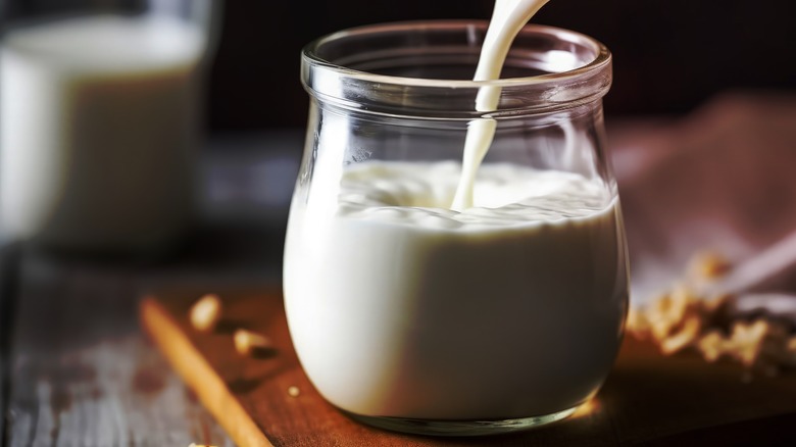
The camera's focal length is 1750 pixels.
Determine the physical width of the clear glass jar @ (x=437, y=263). In cm, please.
8.0cm.
From the image, estimate how long the jar rim @ (x=540, y=84) really is. In cm, please.
7.3cm.
How far do you reckon the jar base @ (x=459, y=425) is from the jar rim @ (x=540, y=84), in cm?
8.4cm.
what length is the jar base @ (x=459, y=425)
In cm, please.
5.7cm.
